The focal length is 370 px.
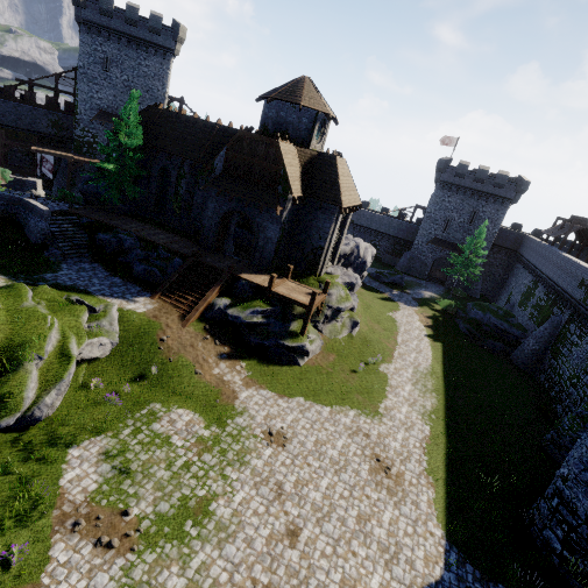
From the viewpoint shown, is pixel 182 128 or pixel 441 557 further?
pixel 182 128

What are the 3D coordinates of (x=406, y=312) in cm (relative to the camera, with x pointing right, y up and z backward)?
(1211, -195, -4066)

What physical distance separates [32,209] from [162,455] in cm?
2122

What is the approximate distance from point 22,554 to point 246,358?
13.5 metres

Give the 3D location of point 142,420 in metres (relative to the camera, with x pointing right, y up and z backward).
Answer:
(-6.83, -5.69, -16.77)

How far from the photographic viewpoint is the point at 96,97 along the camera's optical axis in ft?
139

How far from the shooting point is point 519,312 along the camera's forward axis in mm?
44910

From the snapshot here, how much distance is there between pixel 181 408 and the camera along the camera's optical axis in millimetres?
18072

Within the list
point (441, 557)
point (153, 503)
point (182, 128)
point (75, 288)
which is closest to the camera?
point (153, 503)

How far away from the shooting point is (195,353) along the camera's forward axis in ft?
69.3

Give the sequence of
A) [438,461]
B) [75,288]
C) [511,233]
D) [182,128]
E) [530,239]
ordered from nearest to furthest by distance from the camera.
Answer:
[438,461], [75,288], [182,128], [530,239], [511,233]

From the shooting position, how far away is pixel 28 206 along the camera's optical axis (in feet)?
85.5

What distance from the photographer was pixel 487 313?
1570 inches

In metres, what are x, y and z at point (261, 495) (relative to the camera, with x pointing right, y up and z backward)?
(-1.32, -7.99, -15.08)

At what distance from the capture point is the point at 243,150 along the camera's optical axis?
25481 mm

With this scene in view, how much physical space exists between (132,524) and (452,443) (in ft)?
55.9

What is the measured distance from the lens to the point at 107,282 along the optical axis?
23.5m

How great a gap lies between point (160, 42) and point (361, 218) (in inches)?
1465

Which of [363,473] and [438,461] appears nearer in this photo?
[363,473]

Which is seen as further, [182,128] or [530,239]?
[530,239]

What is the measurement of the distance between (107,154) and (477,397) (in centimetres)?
3435

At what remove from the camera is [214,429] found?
17.5 metres

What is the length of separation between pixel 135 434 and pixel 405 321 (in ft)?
92.8
